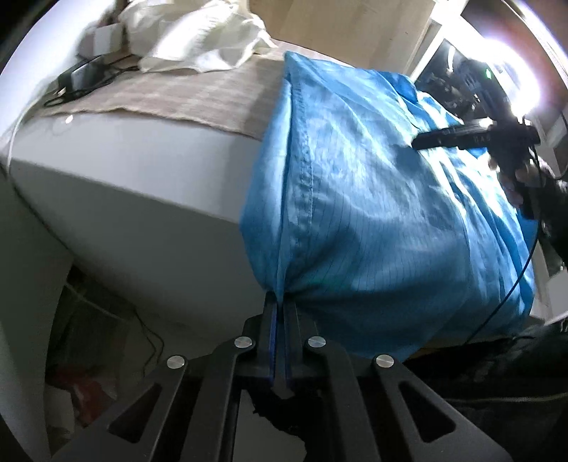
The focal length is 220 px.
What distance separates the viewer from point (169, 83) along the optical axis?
6.61 inches

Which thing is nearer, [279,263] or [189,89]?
[279,263]

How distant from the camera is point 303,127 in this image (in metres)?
0.135

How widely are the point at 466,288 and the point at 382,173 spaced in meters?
0.108

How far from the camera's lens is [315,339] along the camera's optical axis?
7.0 cm

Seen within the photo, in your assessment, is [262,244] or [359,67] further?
[359,67]

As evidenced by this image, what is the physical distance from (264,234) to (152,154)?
10.0cm

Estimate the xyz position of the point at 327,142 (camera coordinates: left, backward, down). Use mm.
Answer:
(-31, -133, -65)

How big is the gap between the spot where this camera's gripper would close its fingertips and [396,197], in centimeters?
10.2

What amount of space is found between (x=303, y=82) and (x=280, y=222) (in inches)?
6.57

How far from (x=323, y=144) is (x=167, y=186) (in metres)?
0.101

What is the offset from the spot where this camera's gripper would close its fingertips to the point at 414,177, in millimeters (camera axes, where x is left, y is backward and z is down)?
(-112, -23, -88)

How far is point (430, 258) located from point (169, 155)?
0.183 m

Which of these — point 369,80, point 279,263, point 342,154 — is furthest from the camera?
point 369,80

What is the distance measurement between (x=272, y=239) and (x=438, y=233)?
0.118 m

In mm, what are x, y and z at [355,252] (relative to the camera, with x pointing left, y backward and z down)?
(-36, -102, 6)

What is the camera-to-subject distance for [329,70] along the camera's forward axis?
260 mm

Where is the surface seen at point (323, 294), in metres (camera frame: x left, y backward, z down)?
(-0.020, -0.100, 0.025)

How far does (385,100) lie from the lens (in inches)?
10.23

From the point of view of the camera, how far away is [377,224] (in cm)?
11.0

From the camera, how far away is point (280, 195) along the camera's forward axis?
0.349ft

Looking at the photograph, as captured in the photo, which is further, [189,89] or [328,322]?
[189,89]

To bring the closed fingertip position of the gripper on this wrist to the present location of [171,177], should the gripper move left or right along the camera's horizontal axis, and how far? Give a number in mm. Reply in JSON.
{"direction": "left", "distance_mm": 66}

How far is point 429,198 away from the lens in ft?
0.471

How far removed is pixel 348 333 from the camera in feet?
0.377

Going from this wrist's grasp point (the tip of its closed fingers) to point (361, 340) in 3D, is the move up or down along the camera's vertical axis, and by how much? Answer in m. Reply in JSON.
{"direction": "down", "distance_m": 0.027}

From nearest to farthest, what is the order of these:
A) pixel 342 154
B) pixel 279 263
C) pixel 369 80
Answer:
pixel 279 263, pixel 342 154, pixel 369 80
